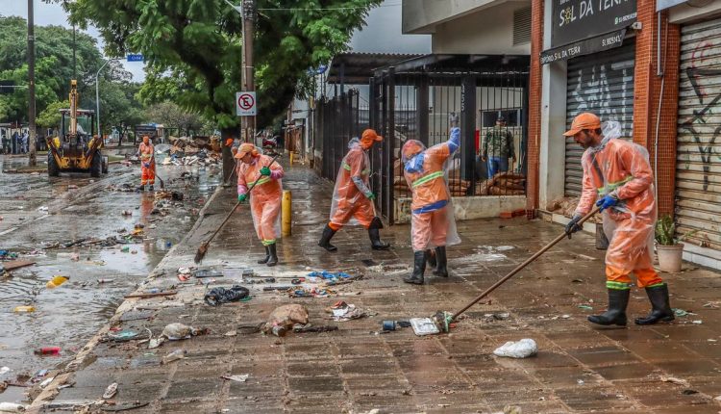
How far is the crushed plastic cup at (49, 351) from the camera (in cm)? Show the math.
Opposite edges: (34, 351), (61, 350)
Real size ~ 22.7 cm
Size in the image = sqrt((61 - 34)**2 + (351 - 350)**2) = 27 px
Focal length ~ 790 px
Depth = focal length * real size / size in the image = 790 * 22.7 / 27 = 664.2 cm
